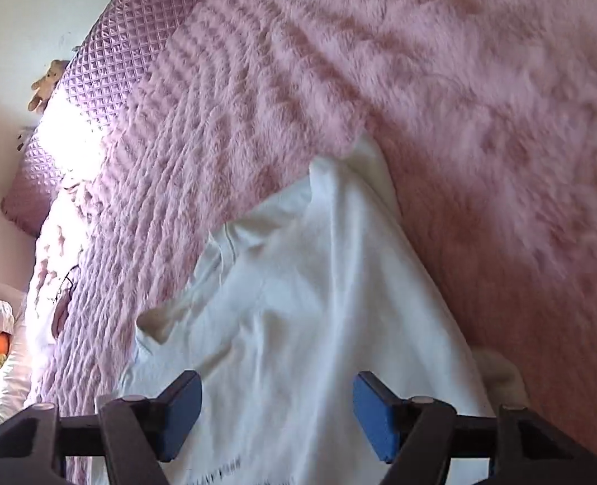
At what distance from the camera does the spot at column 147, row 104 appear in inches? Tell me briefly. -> Its depth is about 54.9 inches.
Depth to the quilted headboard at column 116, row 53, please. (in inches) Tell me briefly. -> Its depth is about 63.4 inches.
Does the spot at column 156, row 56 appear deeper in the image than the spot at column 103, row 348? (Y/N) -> Y
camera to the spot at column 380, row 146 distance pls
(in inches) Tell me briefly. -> The spot at column 380, row 146 sits about 11.8 inches away.
